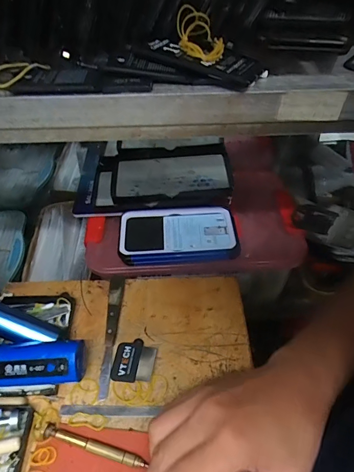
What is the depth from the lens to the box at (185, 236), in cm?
50.0
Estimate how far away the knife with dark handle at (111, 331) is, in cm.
37.3
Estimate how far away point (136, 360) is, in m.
0.352
